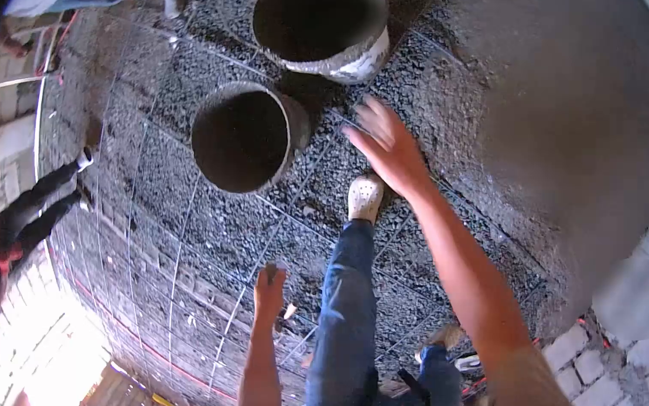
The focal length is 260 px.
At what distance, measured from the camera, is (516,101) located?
25.04 inches

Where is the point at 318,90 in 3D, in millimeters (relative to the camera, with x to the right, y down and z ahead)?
(-27, -387, 848)

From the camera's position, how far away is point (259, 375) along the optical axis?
39.7cm

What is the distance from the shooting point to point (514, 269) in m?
0.939

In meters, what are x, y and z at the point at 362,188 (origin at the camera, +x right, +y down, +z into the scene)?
(0.130, -0.049, 0.909)

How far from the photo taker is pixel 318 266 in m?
1.101

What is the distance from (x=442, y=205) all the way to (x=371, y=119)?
0.165 m

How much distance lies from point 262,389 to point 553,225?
110.9cm

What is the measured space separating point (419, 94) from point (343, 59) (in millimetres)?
426

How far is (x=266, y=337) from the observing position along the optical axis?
0.469m

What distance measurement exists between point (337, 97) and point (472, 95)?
45.2 cm

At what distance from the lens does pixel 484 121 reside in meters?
0.706

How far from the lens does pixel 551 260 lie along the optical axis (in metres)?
0.822

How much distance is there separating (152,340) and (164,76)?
208.5cm

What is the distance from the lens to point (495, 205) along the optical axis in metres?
0.800

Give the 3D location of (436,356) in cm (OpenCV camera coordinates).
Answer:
(47.2, 65.8, 91.8)

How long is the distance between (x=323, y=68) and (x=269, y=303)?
50.6 centimetres

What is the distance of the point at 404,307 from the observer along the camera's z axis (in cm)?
111.3
